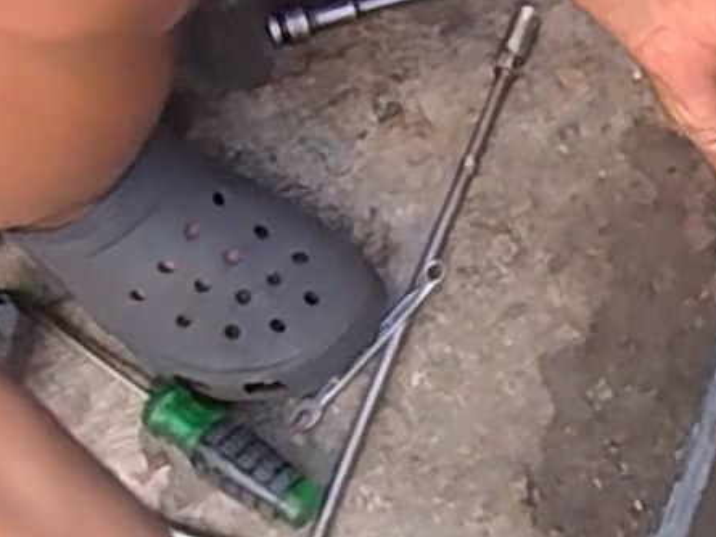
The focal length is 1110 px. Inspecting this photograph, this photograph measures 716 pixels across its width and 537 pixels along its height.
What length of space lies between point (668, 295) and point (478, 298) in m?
0.111

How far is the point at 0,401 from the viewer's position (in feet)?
1.188

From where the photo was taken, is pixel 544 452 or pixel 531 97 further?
pixel 531 97

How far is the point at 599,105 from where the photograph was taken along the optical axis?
2.259 feet

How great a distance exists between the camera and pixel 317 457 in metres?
0.609

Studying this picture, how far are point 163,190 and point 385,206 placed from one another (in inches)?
5.33

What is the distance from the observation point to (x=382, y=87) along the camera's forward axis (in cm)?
70.3

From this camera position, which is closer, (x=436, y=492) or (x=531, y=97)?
(x=436, y=492)

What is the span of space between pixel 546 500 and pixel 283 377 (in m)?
0.157

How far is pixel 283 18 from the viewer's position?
709 millimetres

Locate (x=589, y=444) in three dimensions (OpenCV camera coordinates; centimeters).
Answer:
(12.9, 9.8, 60.8)

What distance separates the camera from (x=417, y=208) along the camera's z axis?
663 millimetres

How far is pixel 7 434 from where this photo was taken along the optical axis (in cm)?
35.8

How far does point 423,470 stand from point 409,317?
0.087 meters

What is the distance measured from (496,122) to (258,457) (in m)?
0.257

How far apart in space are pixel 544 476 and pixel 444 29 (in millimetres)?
295

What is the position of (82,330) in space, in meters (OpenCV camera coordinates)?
(-0.157, 0.035, 0.644)

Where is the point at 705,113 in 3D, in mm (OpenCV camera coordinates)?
(140, -63, 441)

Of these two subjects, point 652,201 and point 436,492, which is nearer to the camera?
point 436,492

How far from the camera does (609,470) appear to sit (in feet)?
1.974

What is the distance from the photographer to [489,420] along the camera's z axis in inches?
24.35
